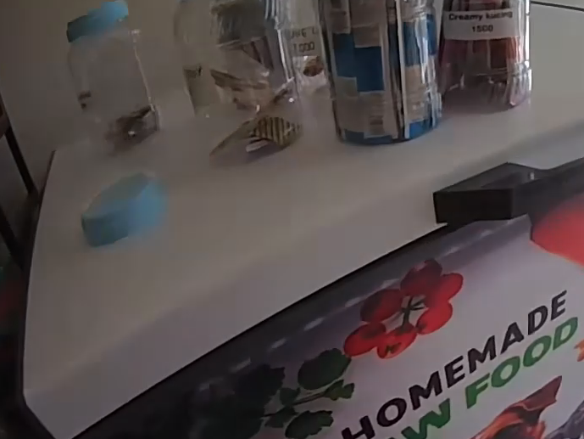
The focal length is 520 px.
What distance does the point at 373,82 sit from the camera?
44.3 centimetres

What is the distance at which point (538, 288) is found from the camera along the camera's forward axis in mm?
524

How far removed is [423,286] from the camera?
448 mm

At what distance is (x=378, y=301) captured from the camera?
434 mm

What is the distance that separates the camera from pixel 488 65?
0.489 m

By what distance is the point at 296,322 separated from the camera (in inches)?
16.21

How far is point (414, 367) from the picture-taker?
1.597 feet
